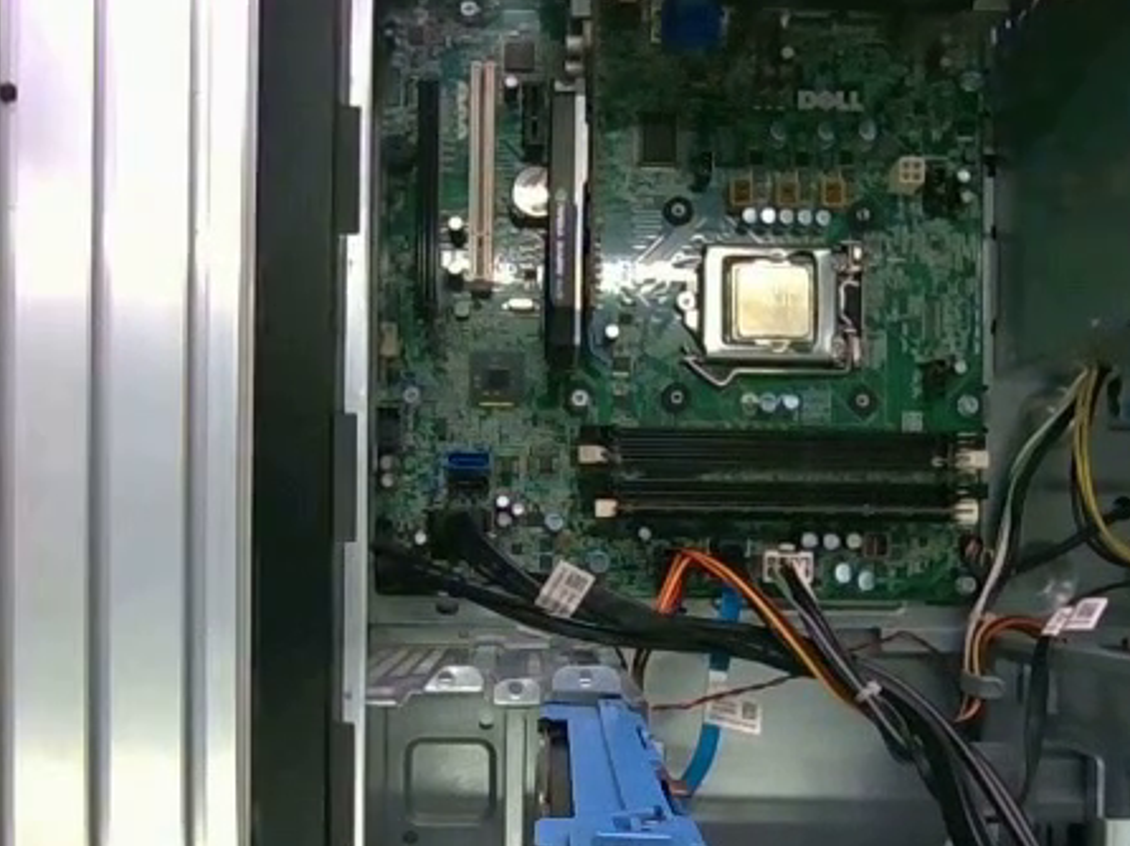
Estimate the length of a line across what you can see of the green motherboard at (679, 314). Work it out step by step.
Real size ~ 20.2 cm
Edge pixels: (670, 549), (690, 50)
Size in the image = sqrt((690 - 670)**2 + (549 - 50)**2) = 499 px
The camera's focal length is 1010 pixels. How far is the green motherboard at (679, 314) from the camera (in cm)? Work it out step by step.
Distance from the camera = focal length * real size / size in the image = 1010 * 20.2 / 499 = 40.9 cm
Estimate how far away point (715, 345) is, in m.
0.399
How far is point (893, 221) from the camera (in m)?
0.406
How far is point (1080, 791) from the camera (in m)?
0.336
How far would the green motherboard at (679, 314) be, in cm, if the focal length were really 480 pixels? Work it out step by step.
Distance from the camera = focal length * real size / size in the image = 480 * 20.2 / 499 = 19.4 cm
